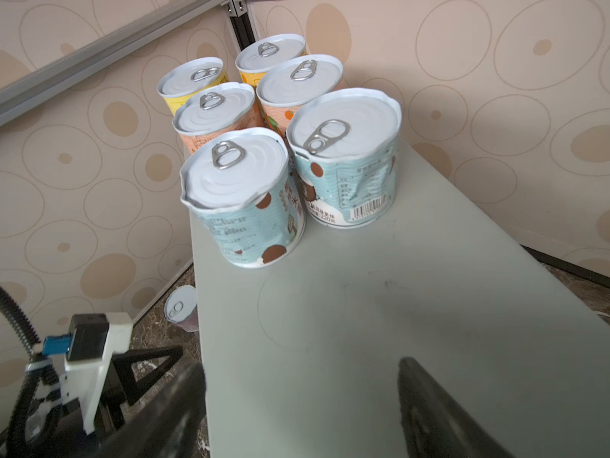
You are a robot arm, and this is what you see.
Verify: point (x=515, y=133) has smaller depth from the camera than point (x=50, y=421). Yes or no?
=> no
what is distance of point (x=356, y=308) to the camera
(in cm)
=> I'd estimate 16 centimeters.
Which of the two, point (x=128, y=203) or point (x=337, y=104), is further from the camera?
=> Point (x=128, y=203), by depth.
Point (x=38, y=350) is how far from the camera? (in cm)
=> Maybe 21 centimeters.
